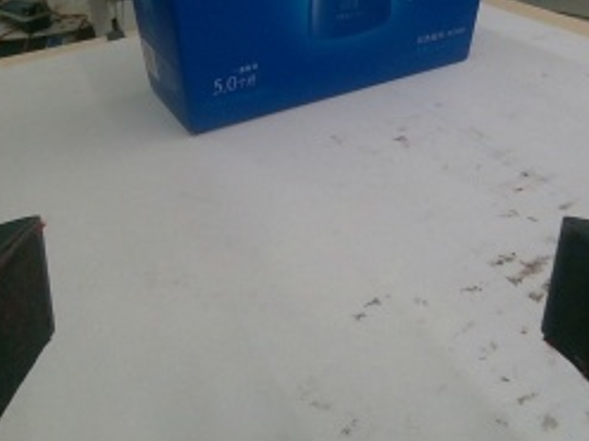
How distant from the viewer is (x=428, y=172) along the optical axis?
1.096 ft

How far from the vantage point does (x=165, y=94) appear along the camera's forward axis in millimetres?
409

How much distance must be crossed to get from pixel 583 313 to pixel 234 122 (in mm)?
330

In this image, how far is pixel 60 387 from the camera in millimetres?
222

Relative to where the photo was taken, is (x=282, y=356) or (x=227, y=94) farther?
(x=227, y=94)

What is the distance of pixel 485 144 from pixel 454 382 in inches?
7.47

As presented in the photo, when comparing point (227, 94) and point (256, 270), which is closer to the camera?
point (256, 270)

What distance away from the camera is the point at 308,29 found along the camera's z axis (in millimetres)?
379

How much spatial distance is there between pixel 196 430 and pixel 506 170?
23.9cm

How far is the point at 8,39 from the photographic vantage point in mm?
2452

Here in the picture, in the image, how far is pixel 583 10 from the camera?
2.678m

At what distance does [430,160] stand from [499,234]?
0.248 ft

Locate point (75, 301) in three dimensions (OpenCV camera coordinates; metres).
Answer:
(-0.115, 0.042, 0.262)

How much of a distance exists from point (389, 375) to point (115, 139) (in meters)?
0.277

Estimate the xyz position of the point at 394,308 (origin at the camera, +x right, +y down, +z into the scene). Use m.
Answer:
(0.046, 0.041, 0.251)

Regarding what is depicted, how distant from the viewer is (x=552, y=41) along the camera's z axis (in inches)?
18.68

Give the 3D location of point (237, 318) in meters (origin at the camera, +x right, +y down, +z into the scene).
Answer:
(-0.028, 0.047, 0.250)

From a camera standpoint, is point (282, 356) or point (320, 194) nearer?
point (282, 356)

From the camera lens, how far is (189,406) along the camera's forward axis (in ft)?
0.703

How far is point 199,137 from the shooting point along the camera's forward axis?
385mm

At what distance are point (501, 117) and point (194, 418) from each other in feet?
0.971
